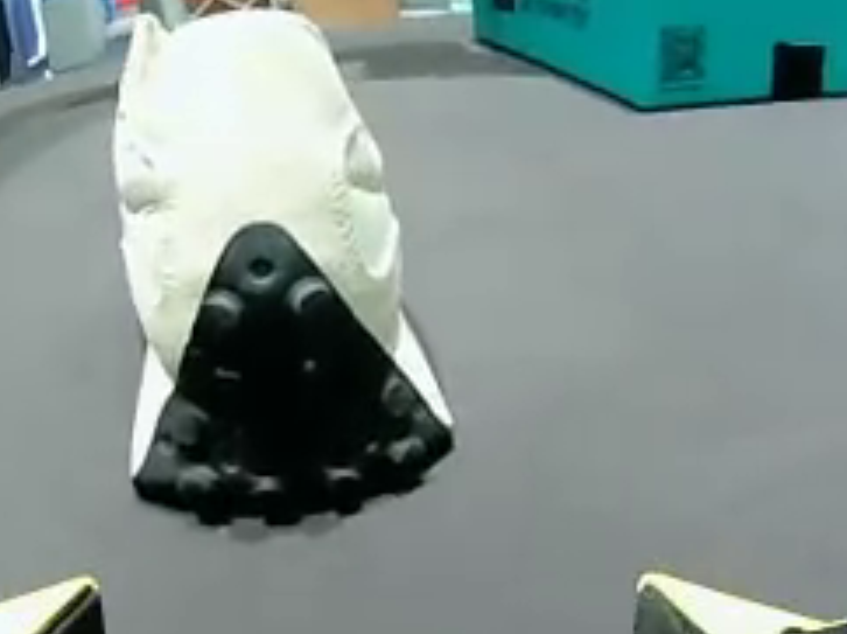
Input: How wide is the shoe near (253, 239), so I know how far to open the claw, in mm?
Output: 69 mm
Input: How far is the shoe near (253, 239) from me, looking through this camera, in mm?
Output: 158 mm
